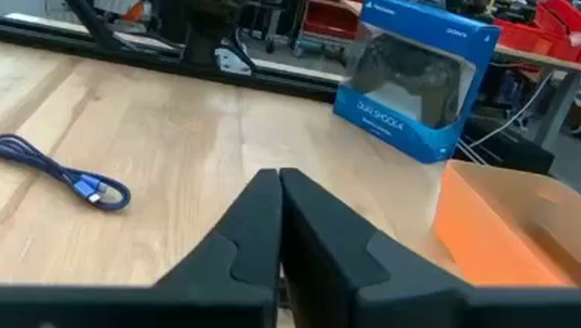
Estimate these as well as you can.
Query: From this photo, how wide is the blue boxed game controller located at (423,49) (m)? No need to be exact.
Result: 0.17
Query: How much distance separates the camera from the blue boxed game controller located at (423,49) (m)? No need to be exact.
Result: 0.61
